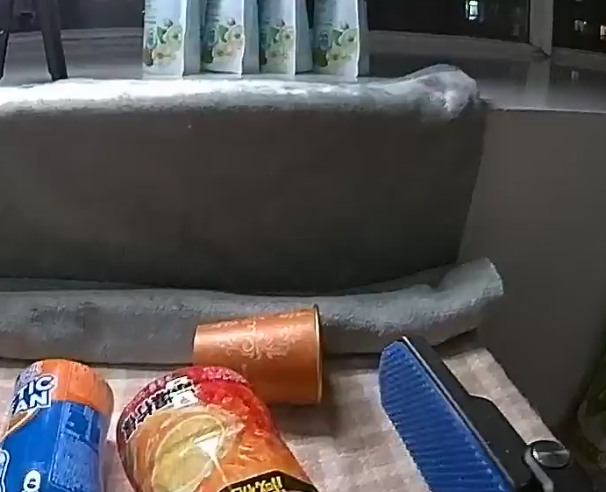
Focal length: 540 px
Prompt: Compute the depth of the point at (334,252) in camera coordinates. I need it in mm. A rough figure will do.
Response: 460 mm

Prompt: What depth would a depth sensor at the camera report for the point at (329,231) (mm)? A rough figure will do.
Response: 450 mm

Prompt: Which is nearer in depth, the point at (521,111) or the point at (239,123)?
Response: The point at (239,123)

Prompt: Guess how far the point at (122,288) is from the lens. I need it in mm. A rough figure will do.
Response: 413 mm

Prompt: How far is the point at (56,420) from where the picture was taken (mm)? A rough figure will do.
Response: 254 mm

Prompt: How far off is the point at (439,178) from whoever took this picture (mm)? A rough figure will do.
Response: 457 mm

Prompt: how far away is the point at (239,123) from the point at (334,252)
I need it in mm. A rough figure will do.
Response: 138 mm

